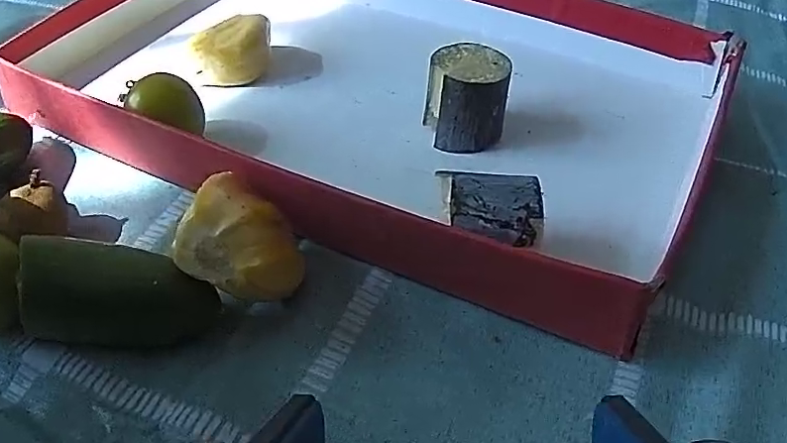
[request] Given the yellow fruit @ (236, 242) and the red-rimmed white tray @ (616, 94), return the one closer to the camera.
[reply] the yellow fruit
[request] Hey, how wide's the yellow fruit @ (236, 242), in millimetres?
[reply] I'd estimate 42 mm.
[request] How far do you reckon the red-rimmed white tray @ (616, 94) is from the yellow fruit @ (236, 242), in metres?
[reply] It's about 0.212 m.
